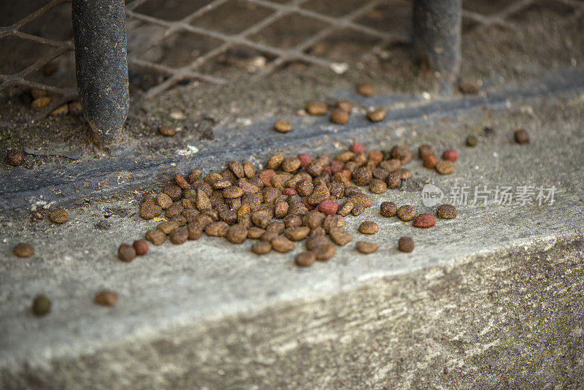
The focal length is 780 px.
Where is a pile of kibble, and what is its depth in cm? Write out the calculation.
Pixel: (287, 201)
Edges: (121, 245), (451, 171)
Span in the image = √((451 - 121)² + (245 - 171)²) = 338 px
True span ≈ 19.5 cm
Distance from the camera = focal length × true span / span in the image = 780 × 19.5 / 338 = 45.0 cm
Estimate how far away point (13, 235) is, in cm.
42.6
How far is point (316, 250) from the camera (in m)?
0.411
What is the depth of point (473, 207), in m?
0.459
